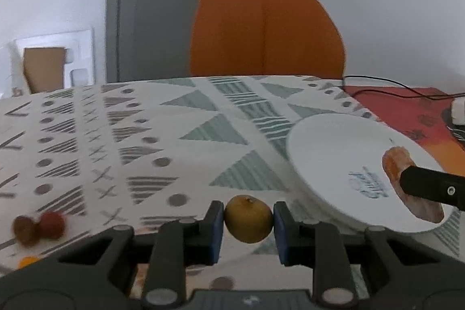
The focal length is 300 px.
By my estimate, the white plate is thirty-six centimetres from the camera.
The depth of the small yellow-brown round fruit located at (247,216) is thirteen centimetres.
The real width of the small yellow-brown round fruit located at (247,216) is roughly two centimetres.
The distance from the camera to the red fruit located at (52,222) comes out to twenty centimetres.
